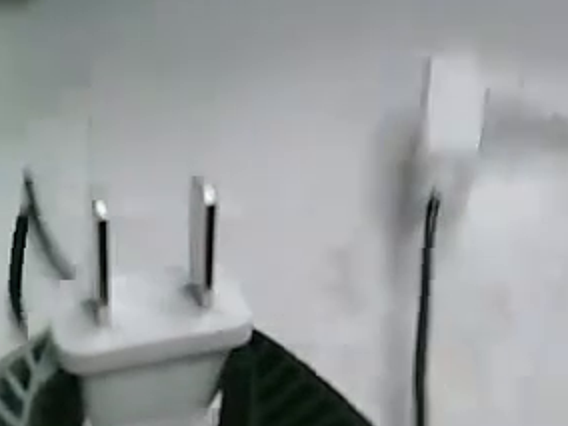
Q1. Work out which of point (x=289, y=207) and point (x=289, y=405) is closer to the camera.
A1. point (x=289, y=405)

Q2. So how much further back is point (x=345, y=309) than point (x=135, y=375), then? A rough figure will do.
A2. 184mm

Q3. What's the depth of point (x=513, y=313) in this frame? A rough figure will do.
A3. 289mm

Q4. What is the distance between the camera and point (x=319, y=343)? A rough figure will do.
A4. 296mm

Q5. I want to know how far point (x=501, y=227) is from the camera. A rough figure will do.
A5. 308mm

